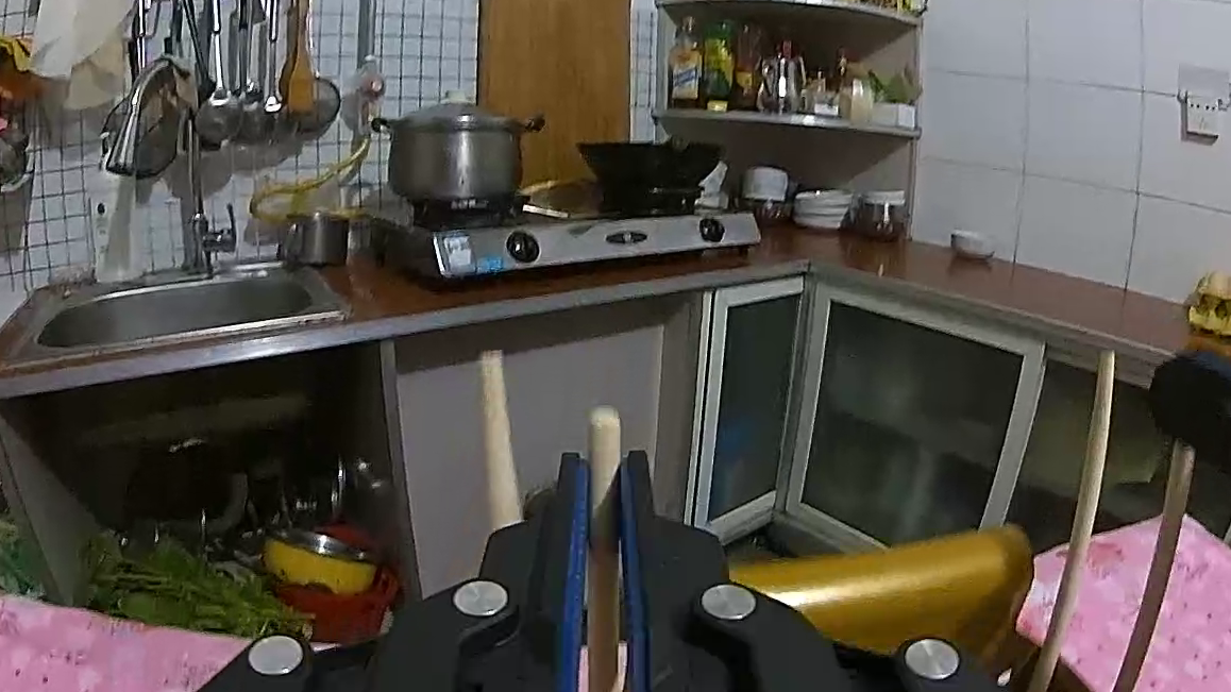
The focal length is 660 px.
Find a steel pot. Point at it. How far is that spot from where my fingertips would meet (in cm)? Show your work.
Where the fingertips would meet: pixel (600, 484), depth ~ 13.1 cm
Steel pot: pixel (444, 151), depth ~ 107.2 cm
Forward = object depth - fingertip depth = 107.2 - 13.1 = 94.1 cm
Right of the fingertips ~ -26.5 cm
Down from the fingertips ~ -30.9 cm
Distance = sqrt(forward**2 + right**2 + down**2) = sqrt(94.1**2 + (-26.5)**2 + (-30.9)**2) = 102.5 cm
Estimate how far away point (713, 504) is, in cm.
139.8
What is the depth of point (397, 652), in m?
0.07
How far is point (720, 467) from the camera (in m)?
1.37
